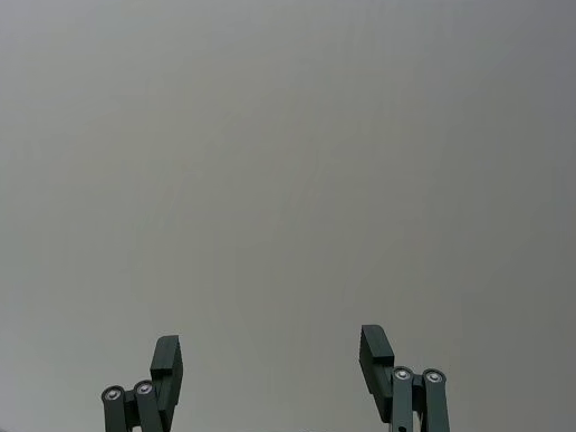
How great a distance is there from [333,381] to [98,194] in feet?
0.771

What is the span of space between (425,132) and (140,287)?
245 mm

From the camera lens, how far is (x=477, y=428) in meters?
0.287

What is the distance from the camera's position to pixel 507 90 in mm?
268

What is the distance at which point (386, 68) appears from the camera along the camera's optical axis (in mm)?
286

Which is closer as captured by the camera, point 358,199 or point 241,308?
point 358,199

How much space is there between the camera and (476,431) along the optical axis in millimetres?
288

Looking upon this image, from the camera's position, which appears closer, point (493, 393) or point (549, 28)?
point (549, 28)

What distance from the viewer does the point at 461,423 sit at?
0.952 feet

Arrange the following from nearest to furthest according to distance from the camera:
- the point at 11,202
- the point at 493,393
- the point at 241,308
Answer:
1. the point at 493,393
2. the point at 241,308
3. the point at 11,202

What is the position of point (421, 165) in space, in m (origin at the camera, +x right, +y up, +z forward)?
(0.084, 0.032, 0.285)

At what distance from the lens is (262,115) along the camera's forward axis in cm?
31.1

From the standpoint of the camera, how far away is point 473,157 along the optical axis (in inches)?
10.86

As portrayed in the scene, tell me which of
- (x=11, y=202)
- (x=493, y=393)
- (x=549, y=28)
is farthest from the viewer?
(x=11, y=202)

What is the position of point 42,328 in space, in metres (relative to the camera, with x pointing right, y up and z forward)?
(-0.222, -0.102, 0.383)

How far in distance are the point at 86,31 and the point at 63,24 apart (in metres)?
0.024

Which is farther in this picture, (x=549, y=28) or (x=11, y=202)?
(x=11, y=202)

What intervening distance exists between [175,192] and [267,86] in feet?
0.348

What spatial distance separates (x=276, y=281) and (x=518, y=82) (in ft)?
0.654

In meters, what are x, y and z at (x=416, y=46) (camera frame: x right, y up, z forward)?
(0.081, 0.107, 0.279)

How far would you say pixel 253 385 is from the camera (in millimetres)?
330

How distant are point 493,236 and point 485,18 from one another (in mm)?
131

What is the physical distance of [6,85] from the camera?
366 millimetres
